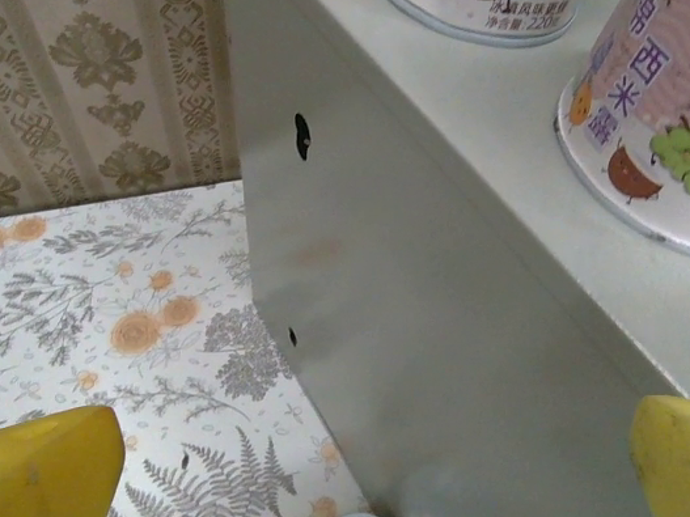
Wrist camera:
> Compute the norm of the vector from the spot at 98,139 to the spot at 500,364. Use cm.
45.9 cm.
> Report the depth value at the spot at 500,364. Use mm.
156 mm.
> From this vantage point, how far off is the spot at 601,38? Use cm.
12.4 cm.
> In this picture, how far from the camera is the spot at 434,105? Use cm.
14.0 cm.
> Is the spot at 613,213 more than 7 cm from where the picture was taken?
Yes.
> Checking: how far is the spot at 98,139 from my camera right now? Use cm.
48.8 cm.
